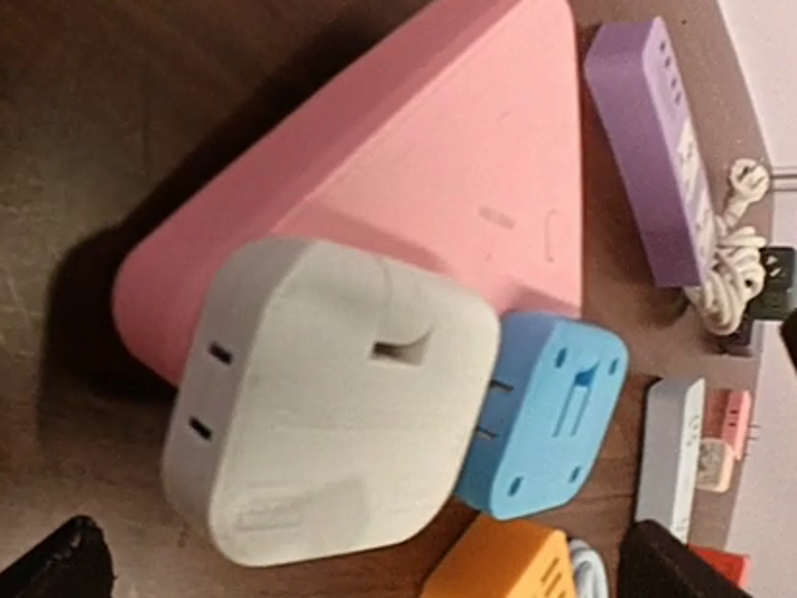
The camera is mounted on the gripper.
After mirroring the image left-to-right, would the blue plug at (546, 413) sit to the right or left of the white plug at (324, 401)?
A: right
B: left
B
Which way could the white plug at (324, 401) slide in the image and risk hitting the blue plug at (546, 413), right or left?
A: left
B: right
B
Sweeping upward from the bottom border of the picture, would the pink triangular socket be reached before the white plug at (324, 401)?
A: yes
B: no
B
